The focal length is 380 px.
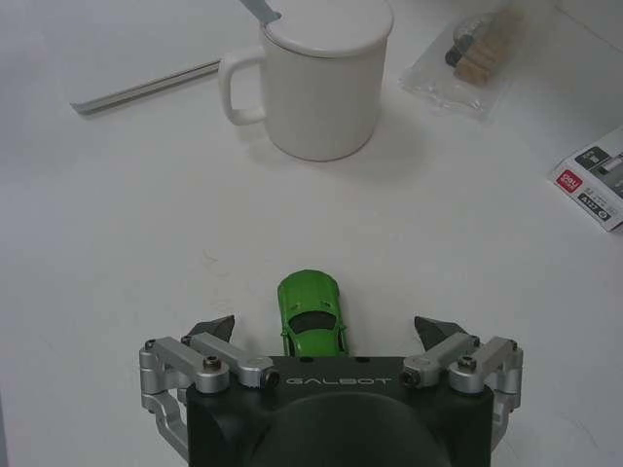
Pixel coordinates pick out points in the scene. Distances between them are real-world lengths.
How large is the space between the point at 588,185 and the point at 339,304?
200mm

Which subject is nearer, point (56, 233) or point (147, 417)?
point (147, 417)

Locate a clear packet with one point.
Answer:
(467, 58)

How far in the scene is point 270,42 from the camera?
0.232 m

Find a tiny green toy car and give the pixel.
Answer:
[311,311]

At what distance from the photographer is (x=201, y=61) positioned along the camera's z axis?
1.119ft

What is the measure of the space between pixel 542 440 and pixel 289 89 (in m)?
0.253

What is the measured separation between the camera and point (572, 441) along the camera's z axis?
0.678ft

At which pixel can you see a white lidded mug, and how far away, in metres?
[317, 79], 0.236 metres

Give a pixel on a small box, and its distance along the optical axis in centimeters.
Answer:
(595,180), 26.6 centimeters

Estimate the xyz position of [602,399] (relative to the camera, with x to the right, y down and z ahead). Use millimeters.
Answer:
(168, 93, 218)

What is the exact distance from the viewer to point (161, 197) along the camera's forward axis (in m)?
0.279

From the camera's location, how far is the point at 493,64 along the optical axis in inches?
13.76

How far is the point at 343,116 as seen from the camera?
0.264m

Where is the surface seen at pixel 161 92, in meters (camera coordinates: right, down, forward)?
(-0.129, -0.126, 0.333)

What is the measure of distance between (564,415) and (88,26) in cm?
49.4

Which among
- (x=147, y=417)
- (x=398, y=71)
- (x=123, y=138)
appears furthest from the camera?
(x=398, y=71)

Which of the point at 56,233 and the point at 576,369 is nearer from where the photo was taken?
the point at 576,369

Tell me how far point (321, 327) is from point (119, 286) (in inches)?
5.32

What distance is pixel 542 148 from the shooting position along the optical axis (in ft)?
1.016

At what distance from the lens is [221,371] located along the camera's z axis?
12.3 centimetres
